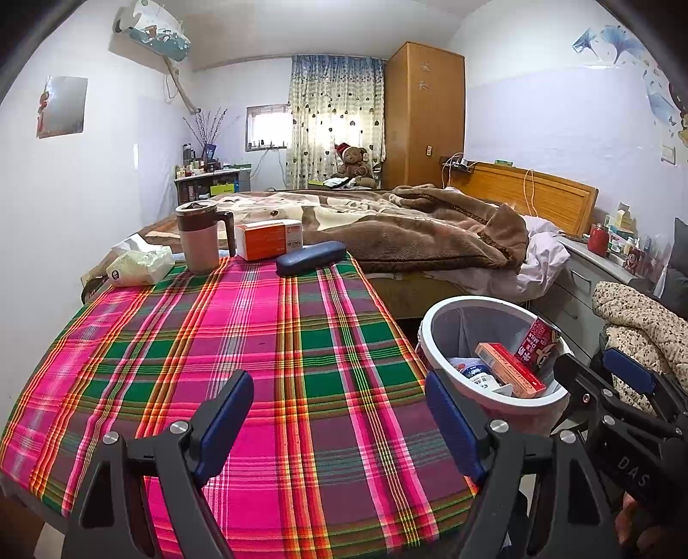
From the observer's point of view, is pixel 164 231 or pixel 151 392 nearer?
pixel 151 392

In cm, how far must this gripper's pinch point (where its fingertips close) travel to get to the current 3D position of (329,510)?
11.0

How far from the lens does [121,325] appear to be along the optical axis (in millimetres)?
304

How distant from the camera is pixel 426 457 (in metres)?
0.178

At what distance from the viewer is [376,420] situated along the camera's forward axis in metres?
0.213

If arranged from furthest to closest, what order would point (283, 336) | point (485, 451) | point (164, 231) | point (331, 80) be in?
point (331, 80), point (164, 231), point (283, 336), point (485, 451)

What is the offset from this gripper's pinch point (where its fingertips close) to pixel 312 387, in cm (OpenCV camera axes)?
(-2.7, 4.9, 11.5)

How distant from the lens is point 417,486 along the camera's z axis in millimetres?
156

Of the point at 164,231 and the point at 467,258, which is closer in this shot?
the point at 467,258

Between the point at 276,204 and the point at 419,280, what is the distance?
104.0 centimetres

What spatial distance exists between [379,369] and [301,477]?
139mm

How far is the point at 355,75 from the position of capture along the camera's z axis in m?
2.042

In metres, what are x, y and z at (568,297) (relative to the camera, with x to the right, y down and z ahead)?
(0.786, -0.014, 0.665)

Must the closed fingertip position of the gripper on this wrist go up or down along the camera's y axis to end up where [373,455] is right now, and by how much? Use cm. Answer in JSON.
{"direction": "down", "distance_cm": 8.6}

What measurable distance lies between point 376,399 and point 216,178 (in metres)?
2.752

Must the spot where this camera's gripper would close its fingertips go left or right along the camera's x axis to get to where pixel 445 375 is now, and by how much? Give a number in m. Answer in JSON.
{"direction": "right", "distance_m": 0.045}

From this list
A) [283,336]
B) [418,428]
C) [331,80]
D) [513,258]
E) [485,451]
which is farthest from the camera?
[331,80]

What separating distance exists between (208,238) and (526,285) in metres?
0.887

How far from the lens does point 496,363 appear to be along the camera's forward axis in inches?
11.67

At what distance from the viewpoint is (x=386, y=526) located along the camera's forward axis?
129 millimetres

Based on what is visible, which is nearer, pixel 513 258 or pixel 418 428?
pixel 418 428

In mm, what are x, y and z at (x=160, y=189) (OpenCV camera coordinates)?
(-1613, -999, 1796)

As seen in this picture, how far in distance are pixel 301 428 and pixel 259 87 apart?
123.20 inches

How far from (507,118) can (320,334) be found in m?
1.981

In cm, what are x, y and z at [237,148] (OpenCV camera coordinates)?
(-112.9, -165.5, 235.5)

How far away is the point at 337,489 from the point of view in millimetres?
156

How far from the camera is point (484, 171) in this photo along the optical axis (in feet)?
5.030
